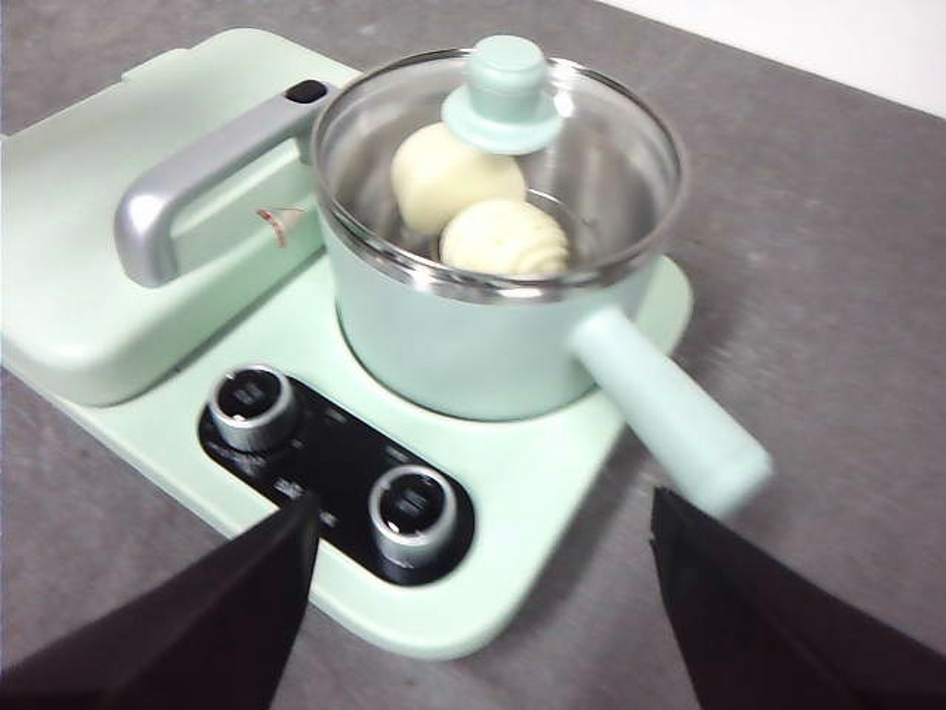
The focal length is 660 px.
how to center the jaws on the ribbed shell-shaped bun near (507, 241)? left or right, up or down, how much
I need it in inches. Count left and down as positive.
-0.4, -0.5
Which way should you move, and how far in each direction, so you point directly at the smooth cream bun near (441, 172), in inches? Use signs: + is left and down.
0.8, -1.5
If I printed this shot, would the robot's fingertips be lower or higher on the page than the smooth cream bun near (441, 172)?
lower
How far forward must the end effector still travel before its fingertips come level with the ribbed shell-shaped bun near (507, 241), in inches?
7.0
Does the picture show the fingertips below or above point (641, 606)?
above
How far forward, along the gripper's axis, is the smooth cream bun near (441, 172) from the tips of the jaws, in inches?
8.4
